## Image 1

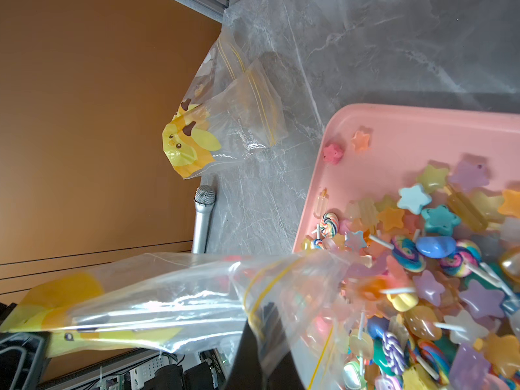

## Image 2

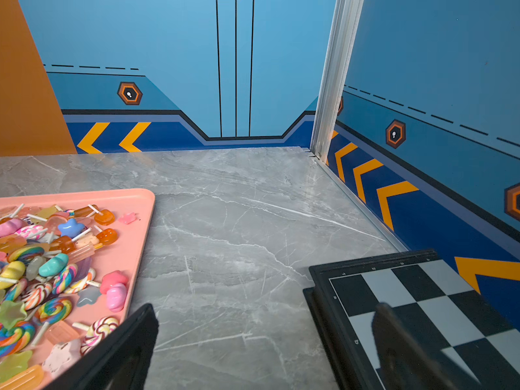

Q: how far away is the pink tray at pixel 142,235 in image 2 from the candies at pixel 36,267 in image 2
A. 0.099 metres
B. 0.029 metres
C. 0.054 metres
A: A.
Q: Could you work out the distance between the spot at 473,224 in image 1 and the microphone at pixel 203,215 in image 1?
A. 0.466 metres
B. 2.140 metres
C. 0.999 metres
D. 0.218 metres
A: A.
